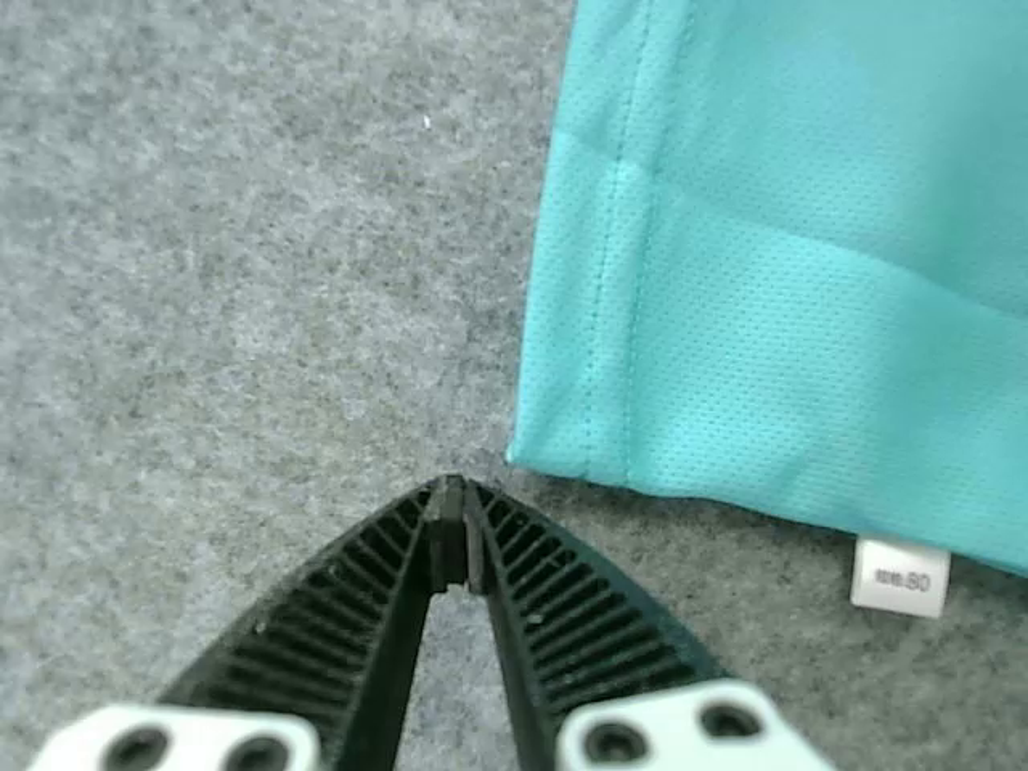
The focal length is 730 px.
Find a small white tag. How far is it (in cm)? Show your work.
Position in the image: (900, 572)
Endpoints: (894, 613), (905, 543)
Apparent size = √((905 - 894)² + (613 - 543)²) = 71 px
Physical size ≈ 1.3 cm
Distance from the camera = focal length · physical size / apparent size = 730 · 1.3 / 71 = 13.4 cm
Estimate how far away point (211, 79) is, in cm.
13.5
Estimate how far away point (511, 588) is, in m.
0.097
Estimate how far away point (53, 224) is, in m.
0.139
